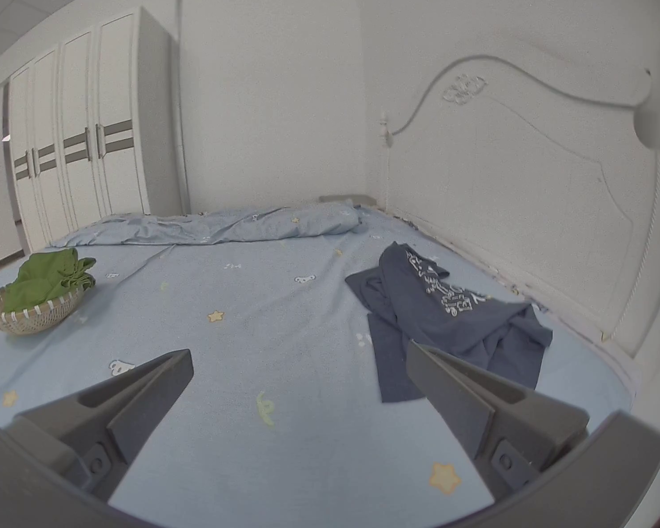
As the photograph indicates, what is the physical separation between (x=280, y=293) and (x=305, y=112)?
1.655m

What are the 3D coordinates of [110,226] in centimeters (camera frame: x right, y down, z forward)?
(-107.2, -16.0, 80.8)

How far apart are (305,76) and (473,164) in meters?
1.553

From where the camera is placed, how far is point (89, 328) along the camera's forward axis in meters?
0.315

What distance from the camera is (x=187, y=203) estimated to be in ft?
5.510

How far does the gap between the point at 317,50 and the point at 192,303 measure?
80.00 inches

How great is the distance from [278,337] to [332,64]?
2.027 metres

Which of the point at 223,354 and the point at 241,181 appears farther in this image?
the point at 241,181

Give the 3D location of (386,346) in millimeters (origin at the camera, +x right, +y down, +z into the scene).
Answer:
(95, 136, 376)

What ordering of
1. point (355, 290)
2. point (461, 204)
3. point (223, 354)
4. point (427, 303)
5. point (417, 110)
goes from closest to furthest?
point (223, 354) → point (427, 303) → point (355, 290) → point (461, 204) → point (417, 110)

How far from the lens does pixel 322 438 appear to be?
0.236 metres

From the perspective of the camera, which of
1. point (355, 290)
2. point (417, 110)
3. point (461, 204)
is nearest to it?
point (355, 290)

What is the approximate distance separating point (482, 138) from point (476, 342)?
61.1cm

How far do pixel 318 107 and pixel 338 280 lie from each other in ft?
5.340

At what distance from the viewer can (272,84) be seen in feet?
4.751

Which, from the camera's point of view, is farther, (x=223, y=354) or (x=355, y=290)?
(x=355, y=290)

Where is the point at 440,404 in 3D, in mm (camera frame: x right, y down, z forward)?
(42, 52, 77)

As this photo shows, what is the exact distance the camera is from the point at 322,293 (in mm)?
532

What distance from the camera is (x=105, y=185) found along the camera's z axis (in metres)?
1.054

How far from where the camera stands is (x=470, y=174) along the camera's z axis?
26.90 inches

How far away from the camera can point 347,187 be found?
6.195 feet

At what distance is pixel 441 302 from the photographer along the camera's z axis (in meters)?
0.485

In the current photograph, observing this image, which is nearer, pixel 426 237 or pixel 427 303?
pixel 427 303
